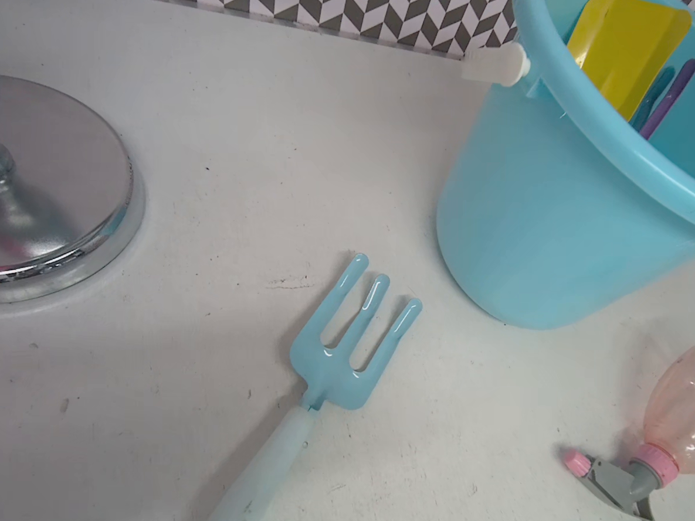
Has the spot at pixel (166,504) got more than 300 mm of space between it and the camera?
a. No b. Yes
a.
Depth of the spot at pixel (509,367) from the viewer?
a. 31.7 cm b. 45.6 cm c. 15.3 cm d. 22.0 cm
a.
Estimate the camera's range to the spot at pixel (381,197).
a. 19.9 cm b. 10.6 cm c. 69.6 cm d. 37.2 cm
d.
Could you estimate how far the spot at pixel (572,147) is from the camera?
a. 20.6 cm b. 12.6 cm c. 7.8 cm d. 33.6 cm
a.
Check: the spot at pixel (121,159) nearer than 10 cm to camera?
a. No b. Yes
a.
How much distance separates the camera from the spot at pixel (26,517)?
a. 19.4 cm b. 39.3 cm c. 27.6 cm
a.
